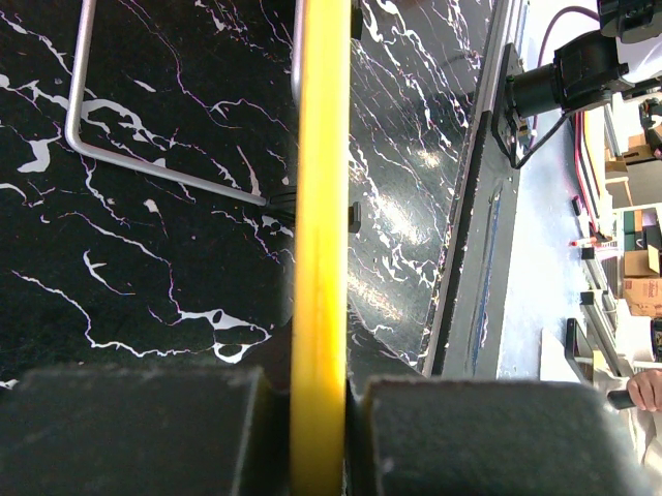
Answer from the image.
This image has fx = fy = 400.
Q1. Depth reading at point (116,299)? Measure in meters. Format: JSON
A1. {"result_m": 0.178}

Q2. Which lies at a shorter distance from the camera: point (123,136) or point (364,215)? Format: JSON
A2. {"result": "point (123,136)"}

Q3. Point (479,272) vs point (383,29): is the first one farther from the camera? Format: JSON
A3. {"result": true}

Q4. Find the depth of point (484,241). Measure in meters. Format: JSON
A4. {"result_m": 0.488}

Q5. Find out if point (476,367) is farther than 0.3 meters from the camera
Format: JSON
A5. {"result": true}

